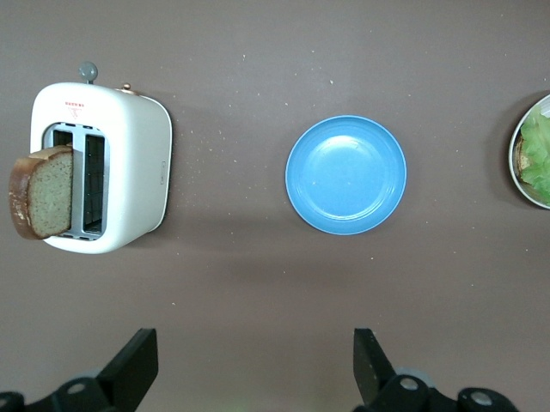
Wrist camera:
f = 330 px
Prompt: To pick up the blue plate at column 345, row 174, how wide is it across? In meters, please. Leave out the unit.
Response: 0.199

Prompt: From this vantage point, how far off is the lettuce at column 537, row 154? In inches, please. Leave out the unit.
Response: 20.5

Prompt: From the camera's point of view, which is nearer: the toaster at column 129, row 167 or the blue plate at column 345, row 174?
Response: toaster

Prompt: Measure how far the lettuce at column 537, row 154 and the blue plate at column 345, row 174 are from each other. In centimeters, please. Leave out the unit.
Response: 29.9

